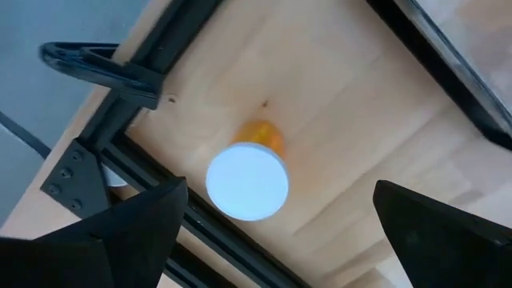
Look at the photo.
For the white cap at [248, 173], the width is 1.8 inches.
